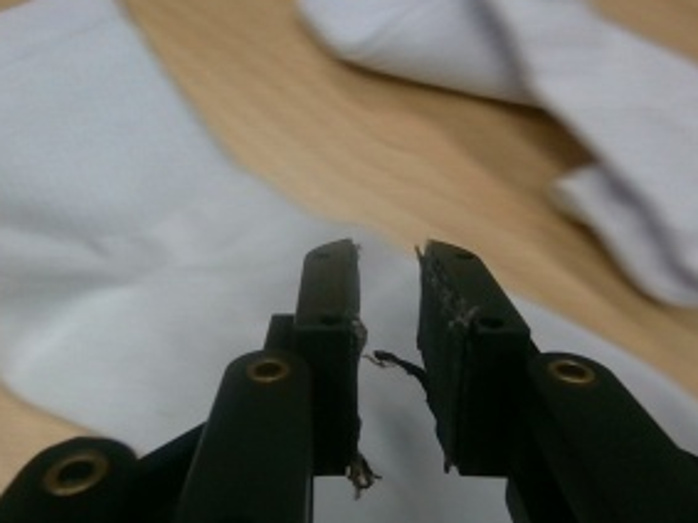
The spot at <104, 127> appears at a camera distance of 170 mm.
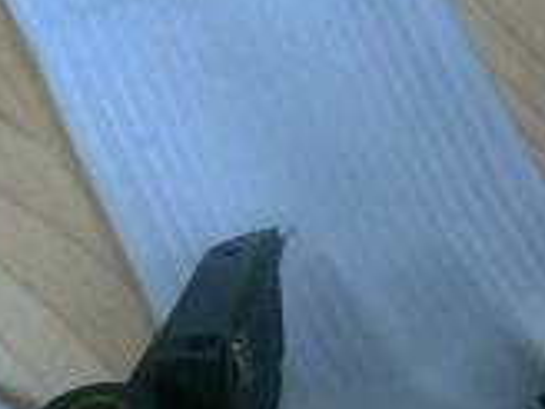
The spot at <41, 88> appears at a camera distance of 133 mm.
